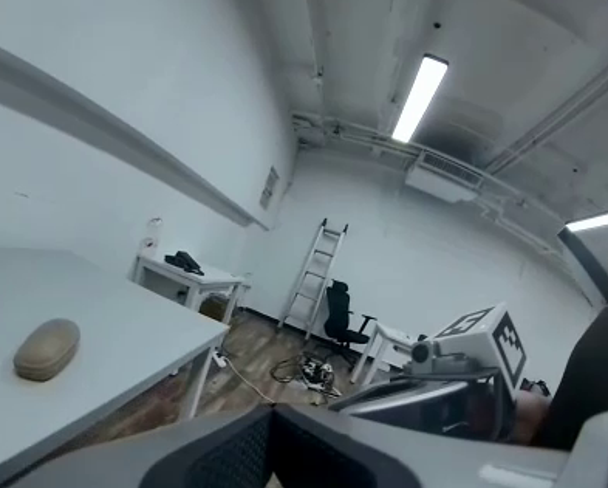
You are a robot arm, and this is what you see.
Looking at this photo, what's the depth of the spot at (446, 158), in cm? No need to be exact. Depth: 292 centimeters.
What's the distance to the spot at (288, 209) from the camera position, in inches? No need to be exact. It's 151 inches away.
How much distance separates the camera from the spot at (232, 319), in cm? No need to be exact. Close to 291 centimeters.
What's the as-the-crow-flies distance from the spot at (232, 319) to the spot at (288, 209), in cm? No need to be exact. Around 194 centimeters.
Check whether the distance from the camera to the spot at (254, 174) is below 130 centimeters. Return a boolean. false
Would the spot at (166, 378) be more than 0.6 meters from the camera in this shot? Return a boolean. true
